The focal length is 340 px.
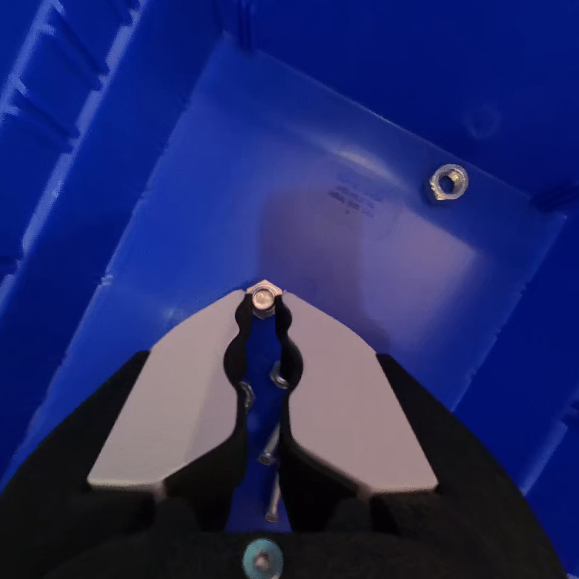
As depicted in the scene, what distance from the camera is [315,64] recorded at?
0.541 feet

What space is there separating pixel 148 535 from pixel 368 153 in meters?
0.171

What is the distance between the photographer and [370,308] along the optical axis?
17.1 cm

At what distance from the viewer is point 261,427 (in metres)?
0.166

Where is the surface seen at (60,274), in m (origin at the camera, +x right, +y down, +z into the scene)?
(-0.096, -0.006, 0.139)

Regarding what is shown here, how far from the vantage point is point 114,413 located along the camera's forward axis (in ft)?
0.231

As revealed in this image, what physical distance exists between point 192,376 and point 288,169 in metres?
0.120

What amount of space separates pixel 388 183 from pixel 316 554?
160 mm

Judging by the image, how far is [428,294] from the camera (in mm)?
172

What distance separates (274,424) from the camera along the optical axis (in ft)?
0.546

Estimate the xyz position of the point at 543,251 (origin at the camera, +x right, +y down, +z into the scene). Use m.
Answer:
(0.119, -0.017, 0.175)

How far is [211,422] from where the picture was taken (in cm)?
7.0

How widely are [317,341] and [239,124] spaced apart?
122 millimetres

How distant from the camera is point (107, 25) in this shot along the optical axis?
0.114 meters

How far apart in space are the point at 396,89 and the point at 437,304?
0.096 m

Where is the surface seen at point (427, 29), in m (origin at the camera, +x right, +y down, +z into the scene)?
(0.045, -0.086, 0.128)

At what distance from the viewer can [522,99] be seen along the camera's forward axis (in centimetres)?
13.6
